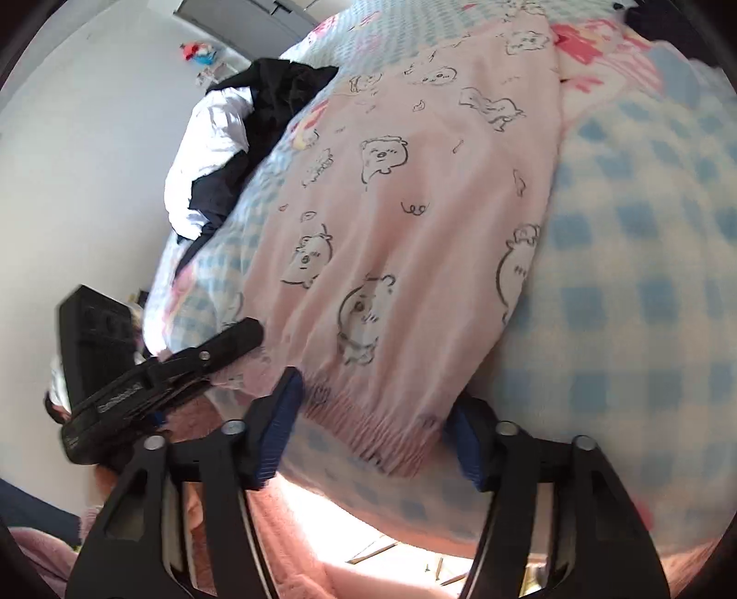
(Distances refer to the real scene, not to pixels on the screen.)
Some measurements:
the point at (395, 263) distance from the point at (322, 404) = 72 millimeters.
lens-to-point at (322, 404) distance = 124 millimeters.
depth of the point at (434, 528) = 107 millimeters.
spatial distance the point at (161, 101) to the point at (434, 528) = 2929 millimeters.
